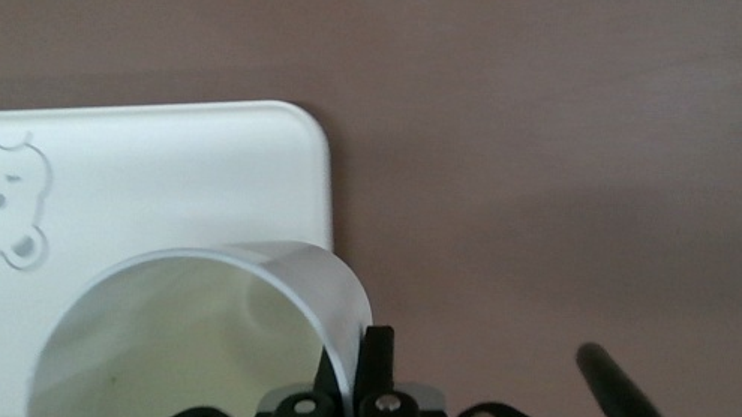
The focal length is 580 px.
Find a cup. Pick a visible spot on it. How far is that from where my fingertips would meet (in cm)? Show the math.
Where the fingertips would meet: at (359, 356), depth ≈ 16.4 cm
Cup: at (182, 329), depth ≈ 18.9 cm
Ahead = object depth − fingertip depth = 18.9 − 16.4 = 2.5 cm
Right of the fingertips ≈ -6.0 cm
Down from the fingertips ≈ 0.1 cm
Total distance = √(ahead² + right² + down²) = √(2.5² + (-6.0)² + 0.1²) = 6.5 cm
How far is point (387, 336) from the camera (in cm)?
15.3
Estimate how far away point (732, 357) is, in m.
0.34
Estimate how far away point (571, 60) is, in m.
0.34
